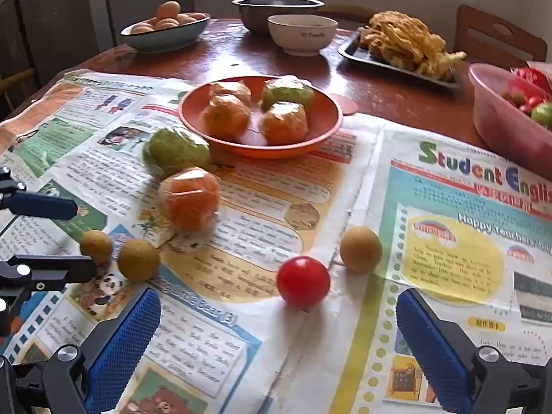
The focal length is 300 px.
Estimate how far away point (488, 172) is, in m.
0.234
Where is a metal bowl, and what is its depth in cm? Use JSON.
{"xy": [253, 9], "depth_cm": 46.6}
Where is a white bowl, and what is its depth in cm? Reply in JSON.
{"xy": [301, 36], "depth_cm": 38.9}
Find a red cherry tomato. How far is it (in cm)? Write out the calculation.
Position in the image: (301, 278)
Edges: (279, 290), (328, 273)
Span in pixels = √((328 - 279)² + (290 - 273)²) = 52 px
Actual span ≈ 2.6 cm
Depth = focal length × actual span / span in pixels = 300 × 2.6 / 52 = 15.0 cm
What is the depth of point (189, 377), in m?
0.129
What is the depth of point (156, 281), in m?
0.167
